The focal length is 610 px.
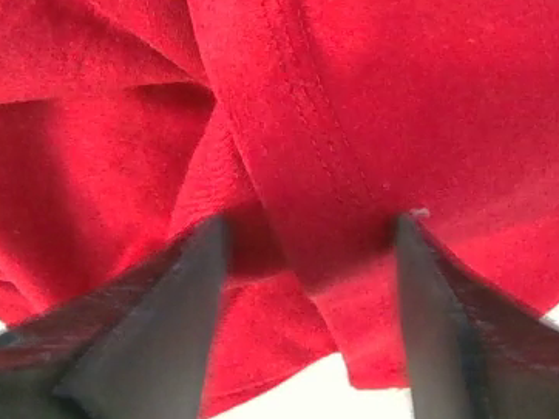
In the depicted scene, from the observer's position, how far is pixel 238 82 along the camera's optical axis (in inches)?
5.18

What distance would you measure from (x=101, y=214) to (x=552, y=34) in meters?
0.134

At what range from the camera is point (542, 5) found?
0.127m

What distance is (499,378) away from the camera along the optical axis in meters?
0.056

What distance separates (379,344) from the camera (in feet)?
0.619

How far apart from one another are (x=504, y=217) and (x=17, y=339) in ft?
0.385

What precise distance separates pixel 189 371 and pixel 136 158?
3.22 inches

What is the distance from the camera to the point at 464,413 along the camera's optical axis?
0.070 meters

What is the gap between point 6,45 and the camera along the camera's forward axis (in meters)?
0.156

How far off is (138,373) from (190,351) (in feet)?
0.098

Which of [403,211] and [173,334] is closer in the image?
[173,334]

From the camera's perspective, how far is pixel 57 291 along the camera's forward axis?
0.188 metres

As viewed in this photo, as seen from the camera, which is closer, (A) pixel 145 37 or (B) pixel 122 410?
(B) pixel 122 410

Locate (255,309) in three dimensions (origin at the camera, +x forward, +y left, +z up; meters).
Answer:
(0.184, 0.007, -0.029)

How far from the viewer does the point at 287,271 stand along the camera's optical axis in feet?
0.526

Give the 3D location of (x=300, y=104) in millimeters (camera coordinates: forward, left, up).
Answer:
(132, -5, 23)

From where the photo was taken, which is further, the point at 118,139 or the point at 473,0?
the point at 118,139

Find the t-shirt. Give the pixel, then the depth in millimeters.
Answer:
[440, 20], 128 millimeters
